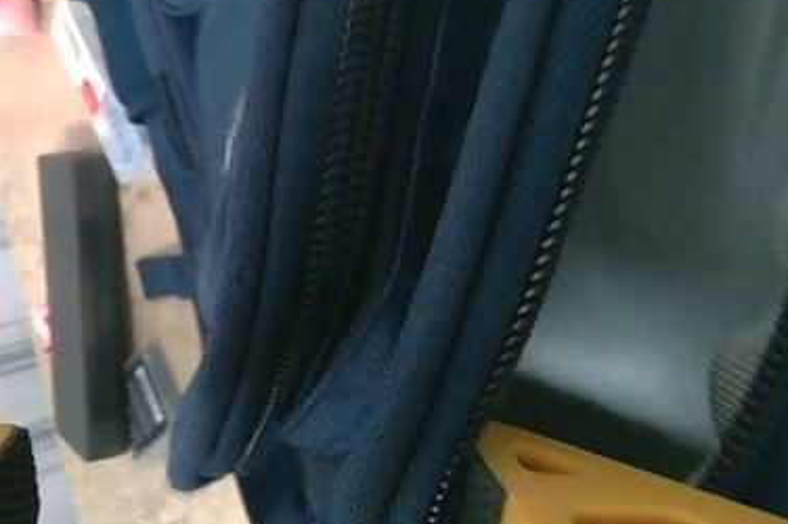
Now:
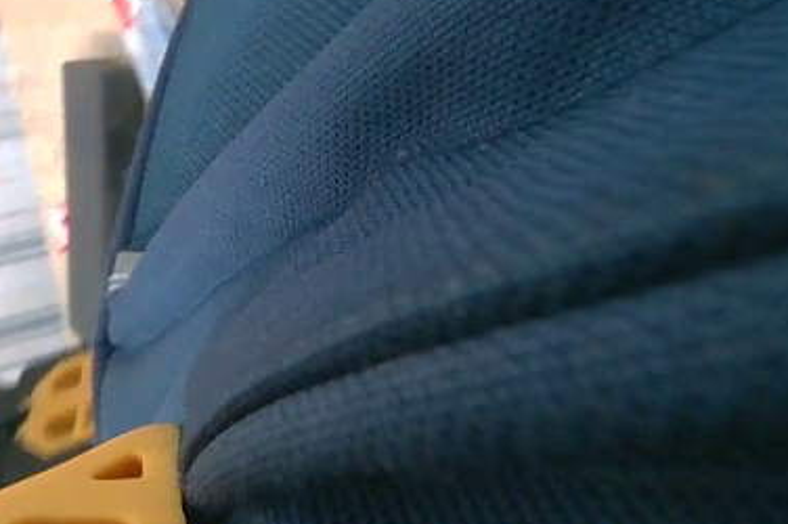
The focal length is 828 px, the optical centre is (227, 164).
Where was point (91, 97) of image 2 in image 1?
[65, 189]
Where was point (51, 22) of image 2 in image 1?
[30, 123]
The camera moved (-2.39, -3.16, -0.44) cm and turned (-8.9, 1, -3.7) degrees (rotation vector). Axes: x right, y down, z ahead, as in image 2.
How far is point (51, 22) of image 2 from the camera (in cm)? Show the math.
In image 1: (30, 123)
Lens distortion: small
With the camera's turn undone = (30, 123) rotated by (8.9, -1, 3.7) degrees = (18, -22)
Shift in y = -22 - 22 = -44 px
Pixels from centre = -22 - 164 = -186 px
Depth = (focal length · move down - pixels from centre · move ahead) / shift = (828 · (-3.16) - (-186) · (-0.44)) / (-44) = (-2616.48 - 81.84) / (-44) = -2698.32 / (-44) = 61.3 cm
